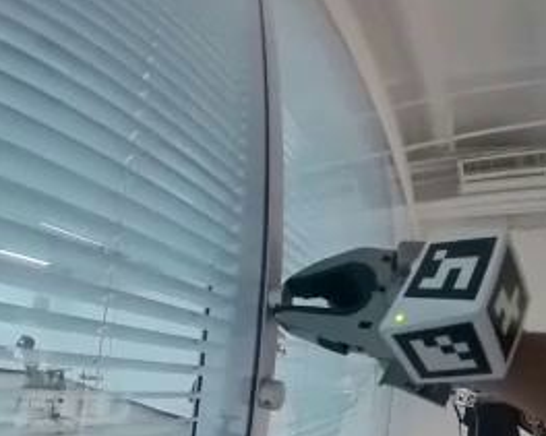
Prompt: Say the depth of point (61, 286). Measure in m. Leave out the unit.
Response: 0.149

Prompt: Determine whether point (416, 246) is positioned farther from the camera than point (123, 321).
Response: yep

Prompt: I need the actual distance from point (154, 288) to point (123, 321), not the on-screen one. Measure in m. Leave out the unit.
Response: 0.037

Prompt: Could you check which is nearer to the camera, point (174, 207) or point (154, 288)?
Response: point (154, 288)

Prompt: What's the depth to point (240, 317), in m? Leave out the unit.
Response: 0.291

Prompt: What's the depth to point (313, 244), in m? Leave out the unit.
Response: 0.495

